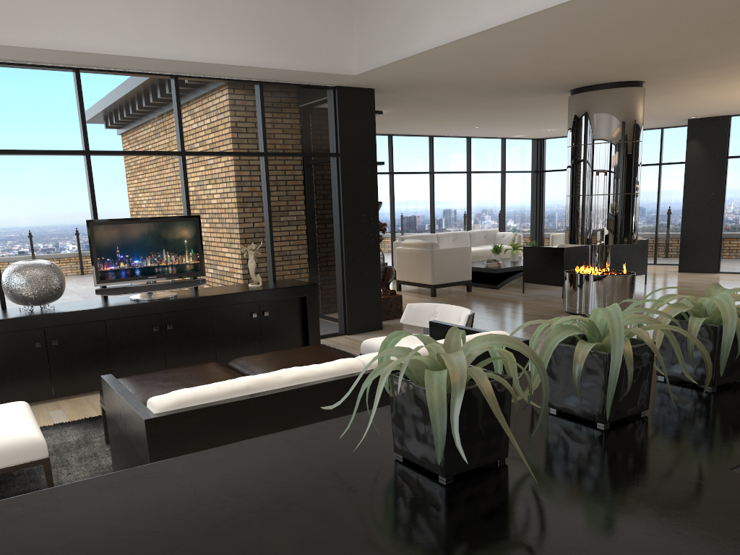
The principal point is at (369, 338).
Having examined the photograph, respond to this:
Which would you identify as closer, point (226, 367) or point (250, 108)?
point (226, 367)

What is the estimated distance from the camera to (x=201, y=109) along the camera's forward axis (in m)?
6.19

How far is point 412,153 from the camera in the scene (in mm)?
12414

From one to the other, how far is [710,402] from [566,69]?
19.6ft

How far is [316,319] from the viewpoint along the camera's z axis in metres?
6.35

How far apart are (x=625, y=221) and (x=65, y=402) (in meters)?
6.29

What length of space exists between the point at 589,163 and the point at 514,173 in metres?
6.57

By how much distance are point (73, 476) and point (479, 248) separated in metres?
10.1

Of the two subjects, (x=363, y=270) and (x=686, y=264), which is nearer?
(x=363, y=270)

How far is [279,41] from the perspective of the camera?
584cm

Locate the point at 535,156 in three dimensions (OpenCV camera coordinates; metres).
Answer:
(3.68, -4.06, 14.21)

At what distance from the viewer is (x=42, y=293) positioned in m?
5.08

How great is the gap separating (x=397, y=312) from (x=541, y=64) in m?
3.42

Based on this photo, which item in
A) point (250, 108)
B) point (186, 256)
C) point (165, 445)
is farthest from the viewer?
point (250, 108)

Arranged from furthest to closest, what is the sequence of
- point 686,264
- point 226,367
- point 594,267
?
1. point 686,264
2. point 594,267
3. point 226,367

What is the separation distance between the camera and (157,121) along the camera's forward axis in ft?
19.6

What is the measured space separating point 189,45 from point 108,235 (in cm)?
176

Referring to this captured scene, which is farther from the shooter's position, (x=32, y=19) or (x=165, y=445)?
(x=32, y=19)

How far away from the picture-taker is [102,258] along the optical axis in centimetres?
546

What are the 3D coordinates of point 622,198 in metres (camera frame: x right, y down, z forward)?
(2.97, -1.65, 7.50)

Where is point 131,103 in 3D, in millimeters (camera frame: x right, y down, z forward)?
(-2187, -2151, 5841)

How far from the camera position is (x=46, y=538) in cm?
88

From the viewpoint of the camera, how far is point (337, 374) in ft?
9.39
